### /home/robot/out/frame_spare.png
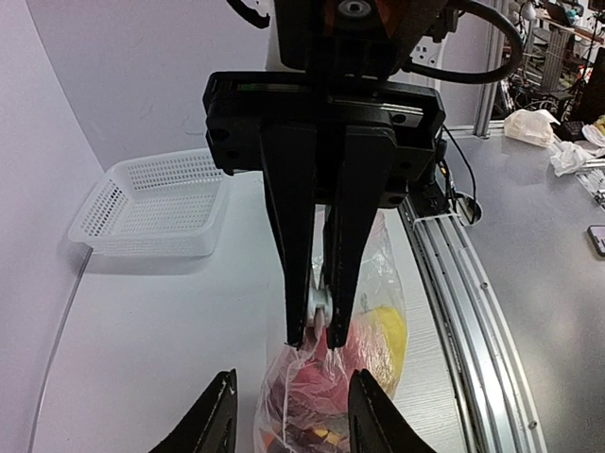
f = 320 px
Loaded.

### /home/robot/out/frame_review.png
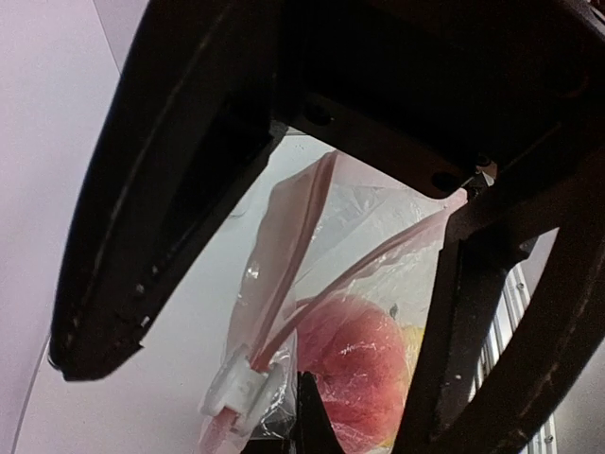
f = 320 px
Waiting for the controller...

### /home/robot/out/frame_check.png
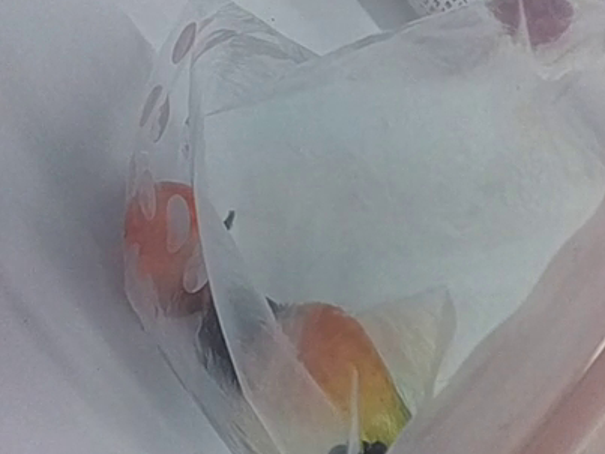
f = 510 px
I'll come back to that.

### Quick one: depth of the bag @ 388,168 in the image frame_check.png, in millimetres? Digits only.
382

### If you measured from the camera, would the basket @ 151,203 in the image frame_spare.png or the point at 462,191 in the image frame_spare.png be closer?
point at 462,191 in the image frame_spare.png

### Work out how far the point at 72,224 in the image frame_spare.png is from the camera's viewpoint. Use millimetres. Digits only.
646

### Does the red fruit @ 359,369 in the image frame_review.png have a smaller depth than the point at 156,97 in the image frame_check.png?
yes

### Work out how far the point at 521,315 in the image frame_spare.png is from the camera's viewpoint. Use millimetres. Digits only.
413

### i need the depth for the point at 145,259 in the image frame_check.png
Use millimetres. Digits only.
333

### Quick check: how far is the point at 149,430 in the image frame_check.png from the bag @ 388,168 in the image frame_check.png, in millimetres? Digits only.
260

